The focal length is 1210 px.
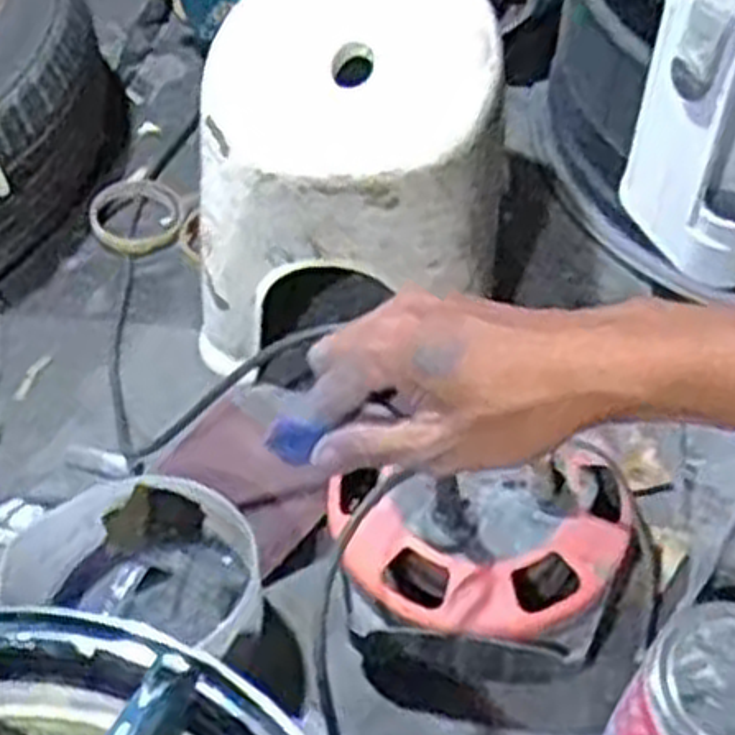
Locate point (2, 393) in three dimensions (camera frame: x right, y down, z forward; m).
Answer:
(-0.301, 0.022, 0.991)

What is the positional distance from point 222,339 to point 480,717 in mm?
356

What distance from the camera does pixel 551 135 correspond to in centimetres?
111.9

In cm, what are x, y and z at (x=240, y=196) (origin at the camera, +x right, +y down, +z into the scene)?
(-9.1, -12.2, 86.0)

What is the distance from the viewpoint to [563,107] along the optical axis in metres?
1.085

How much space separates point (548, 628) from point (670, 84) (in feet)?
1.178

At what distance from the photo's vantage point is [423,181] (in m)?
0.830

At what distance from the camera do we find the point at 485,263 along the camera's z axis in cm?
91.6

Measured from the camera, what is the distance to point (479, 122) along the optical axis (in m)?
0.853

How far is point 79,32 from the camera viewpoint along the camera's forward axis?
105.8 centimetres

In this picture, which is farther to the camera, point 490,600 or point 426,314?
point 490,600

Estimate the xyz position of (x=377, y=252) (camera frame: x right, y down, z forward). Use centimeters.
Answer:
(0.7, -8.3, 86.8)

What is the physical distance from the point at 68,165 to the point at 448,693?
1.851ft

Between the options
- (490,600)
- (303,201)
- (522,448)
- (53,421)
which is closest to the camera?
(522,448)

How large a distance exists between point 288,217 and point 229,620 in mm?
280

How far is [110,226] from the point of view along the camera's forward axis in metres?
1.084

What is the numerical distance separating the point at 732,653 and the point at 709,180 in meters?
0.275

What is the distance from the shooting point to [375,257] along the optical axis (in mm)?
872

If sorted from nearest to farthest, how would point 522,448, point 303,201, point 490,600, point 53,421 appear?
1. point 522,448
2. point 490,600
3. point 303,201
4. point 53,421

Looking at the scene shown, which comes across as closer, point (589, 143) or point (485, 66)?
point (485, 66)

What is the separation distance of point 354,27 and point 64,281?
34.6cm

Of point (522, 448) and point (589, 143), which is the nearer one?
point (522, 448)

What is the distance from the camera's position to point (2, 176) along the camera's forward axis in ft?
3.239
